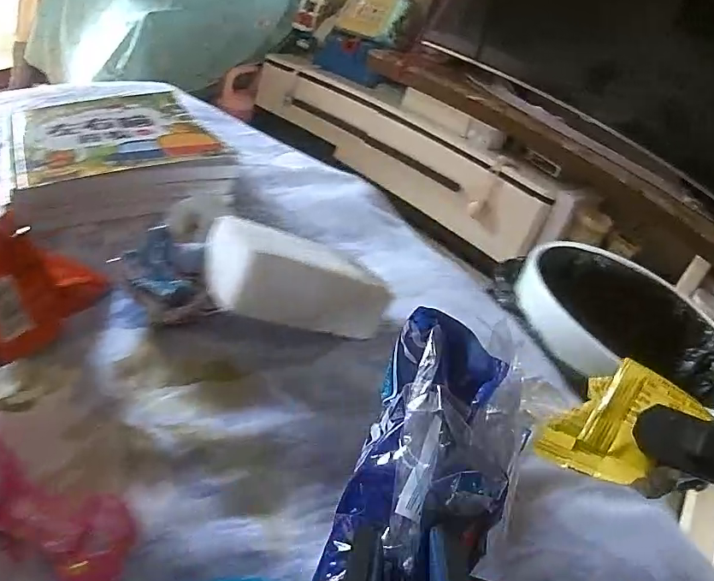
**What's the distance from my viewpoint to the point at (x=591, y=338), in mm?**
Approximately 294 millimeters.

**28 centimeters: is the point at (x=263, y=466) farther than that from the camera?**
No.

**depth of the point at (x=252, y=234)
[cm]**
Estimated at 24 centimeters.

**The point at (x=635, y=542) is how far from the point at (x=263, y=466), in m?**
Just about 0.18 meters.

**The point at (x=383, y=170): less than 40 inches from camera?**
No.

